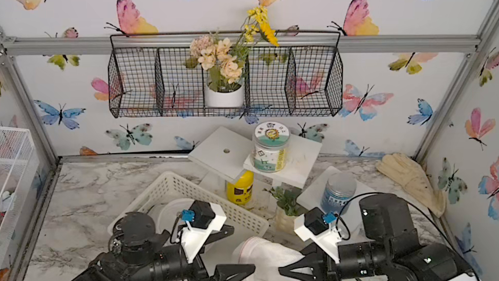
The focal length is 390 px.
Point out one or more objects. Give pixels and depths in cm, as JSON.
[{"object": "white tiered shelf", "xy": [226, 154], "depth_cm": 103.3}, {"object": "small green potted plant", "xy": [286, 198], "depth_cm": 100.9}]
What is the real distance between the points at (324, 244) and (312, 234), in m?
0.029
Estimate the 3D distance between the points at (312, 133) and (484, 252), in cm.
56.7
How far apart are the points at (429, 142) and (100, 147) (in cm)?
103.9
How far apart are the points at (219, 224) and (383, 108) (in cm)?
81.3
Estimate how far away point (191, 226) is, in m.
0.545
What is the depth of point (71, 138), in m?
1.212
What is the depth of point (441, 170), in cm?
116.4
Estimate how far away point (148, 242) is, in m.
0.510
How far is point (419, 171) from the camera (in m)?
1.207
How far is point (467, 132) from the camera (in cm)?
104.3
